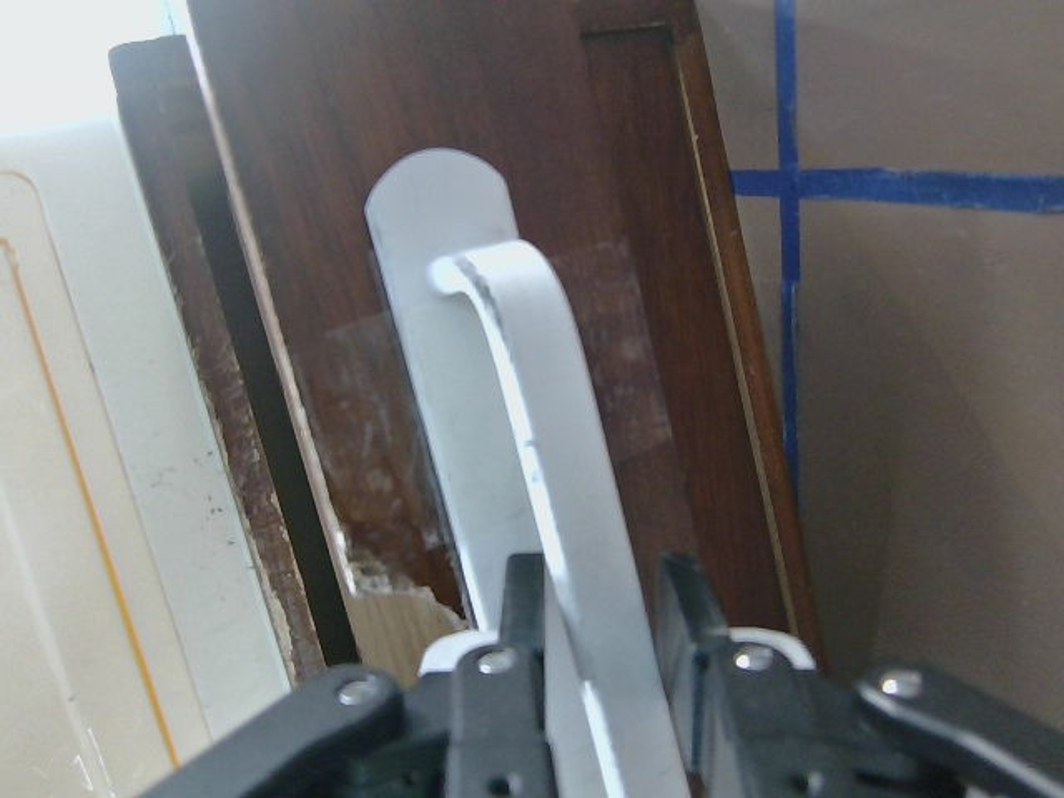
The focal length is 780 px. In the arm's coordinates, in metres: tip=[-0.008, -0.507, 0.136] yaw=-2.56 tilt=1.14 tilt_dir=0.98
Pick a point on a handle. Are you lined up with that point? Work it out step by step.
Handle: pixel (532, 484)
Where the gripper would land, going straight down: (1061, 410)
Offset right in the image ≈ 0.006 m, after correcting for the viewing angle (in raw pixels, the point is left of the landing spot)
Offset up in the image ≈ 0.037 m, after correcting for the viewing angle (in raw pixels, the point is below the landing spot)
Image right, in the arm's axes = (cos(yaw), sin(yaw)) = (cos(-2.56), sin(-2.56)) = (-0.836, -0.549)
Image up, in the arm's axes = (-sin(yaw), cos(yaw)) = (0.549, -0.836)
Move = offset right × image right + offset up × image up = 0.006 × (-0.836, -0.549) + 0.037 × (0.549, -0.836) = (0.015, -0.034) m
Goal = tip + move = (-0.008, -0.507) + (0.015, -0.034) = (0.007, -0.541) m
Length of the move = √(0.015² + (-0.034)²) = 0.037 m
Lined up (within 0.02 m)? 0.037 ≥ 0.02, so no
